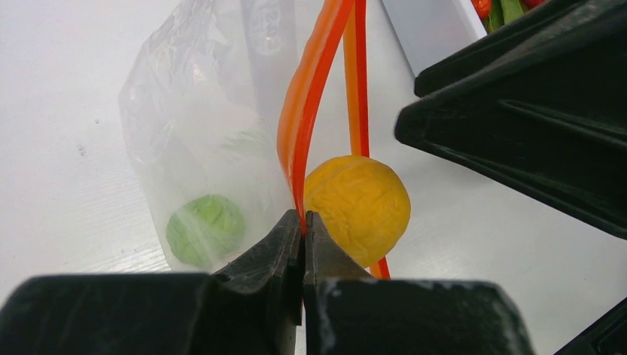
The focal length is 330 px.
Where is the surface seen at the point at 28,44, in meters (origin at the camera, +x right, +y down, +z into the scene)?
(-0.310, -0.145, 0.357)

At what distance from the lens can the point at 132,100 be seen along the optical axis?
36.5 cm

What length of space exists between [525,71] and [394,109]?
36.0 cm

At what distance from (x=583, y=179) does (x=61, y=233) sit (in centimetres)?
39.5

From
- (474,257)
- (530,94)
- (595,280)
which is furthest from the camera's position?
(595,280)

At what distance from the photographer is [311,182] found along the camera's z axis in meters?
0.171

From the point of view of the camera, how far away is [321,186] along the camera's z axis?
0.541 ft

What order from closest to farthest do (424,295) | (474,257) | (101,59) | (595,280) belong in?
(424,295)
(101,59)
(474,257)
(595,280)

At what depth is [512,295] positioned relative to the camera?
0.413 m

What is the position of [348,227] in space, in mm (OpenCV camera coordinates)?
(17, 24, 156)

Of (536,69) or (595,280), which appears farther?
(595,280)

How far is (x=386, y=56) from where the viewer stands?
0.475m

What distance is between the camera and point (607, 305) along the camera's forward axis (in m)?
0.445

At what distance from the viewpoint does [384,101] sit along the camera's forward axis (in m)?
0.450

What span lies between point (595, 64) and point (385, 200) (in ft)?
0.302

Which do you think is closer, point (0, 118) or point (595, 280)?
point (0, 118)

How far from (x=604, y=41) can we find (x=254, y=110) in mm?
331

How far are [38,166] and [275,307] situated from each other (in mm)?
373

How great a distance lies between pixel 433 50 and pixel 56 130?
1.433 ft

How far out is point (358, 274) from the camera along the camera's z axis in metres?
0.080

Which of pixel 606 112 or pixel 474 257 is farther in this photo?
pixel 474 257

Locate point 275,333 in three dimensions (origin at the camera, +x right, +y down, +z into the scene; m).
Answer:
(-0.008, 0.032, 0.066)

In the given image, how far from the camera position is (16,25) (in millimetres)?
359
